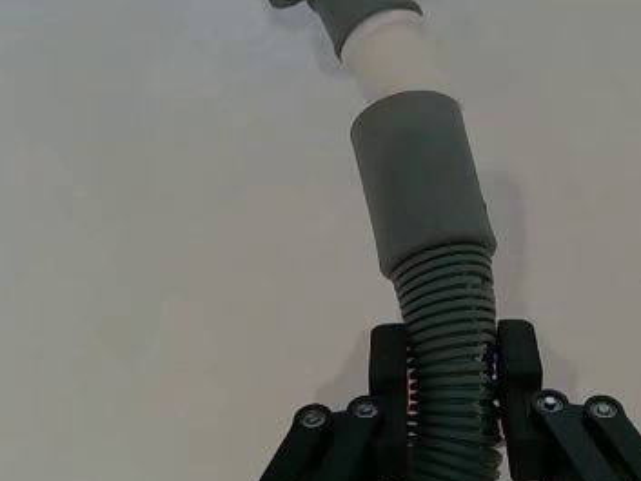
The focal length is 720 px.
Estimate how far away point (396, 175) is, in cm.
17.6
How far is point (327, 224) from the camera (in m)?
0.272
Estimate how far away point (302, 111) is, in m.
0.287
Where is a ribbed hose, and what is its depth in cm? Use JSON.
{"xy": [443, 282], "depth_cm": 16.9}
